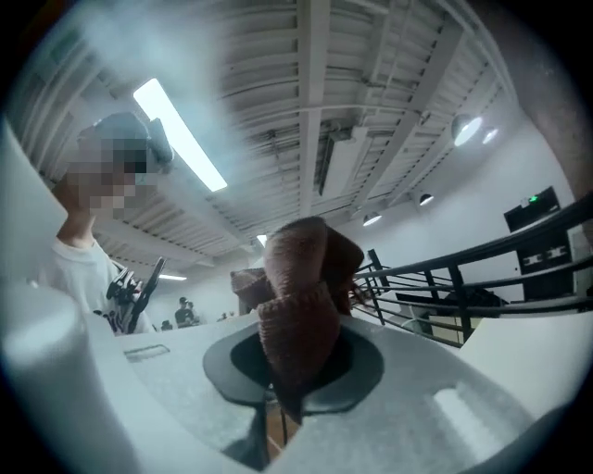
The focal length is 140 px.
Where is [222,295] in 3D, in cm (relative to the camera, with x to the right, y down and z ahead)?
(-259.4, 193.1, 432.3)

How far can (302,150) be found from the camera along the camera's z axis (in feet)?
5.956

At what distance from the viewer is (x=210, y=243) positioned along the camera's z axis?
3727 mm

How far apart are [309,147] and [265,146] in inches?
24.40

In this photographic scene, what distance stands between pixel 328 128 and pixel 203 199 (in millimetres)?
2282

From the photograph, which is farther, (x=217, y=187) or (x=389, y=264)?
(x=389, y=264)

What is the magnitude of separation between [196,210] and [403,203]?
7.264 metres

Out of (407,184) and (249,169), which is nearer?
(249,169)

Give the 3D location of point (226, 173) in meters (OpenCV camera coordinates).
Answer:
(-1.091, -1.014, 1.891)

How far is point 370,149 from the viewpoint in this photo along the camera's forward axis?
2335mm

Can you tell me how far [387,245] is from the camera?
15.702 ft

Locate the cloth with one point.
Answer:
(302, 295)

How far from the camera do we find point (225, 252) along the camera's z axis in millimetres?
4787

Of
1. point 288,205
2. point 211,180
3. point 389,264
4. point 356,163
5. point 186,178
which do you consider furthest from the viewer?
point 389,264

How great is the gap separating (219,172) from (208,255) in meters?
4.233

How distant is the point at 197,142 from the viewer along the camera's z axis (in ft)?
2.682

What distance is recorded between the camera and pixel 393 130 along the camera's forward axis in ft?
6.372

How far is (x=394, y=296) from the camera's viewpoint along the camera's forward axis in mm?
3168
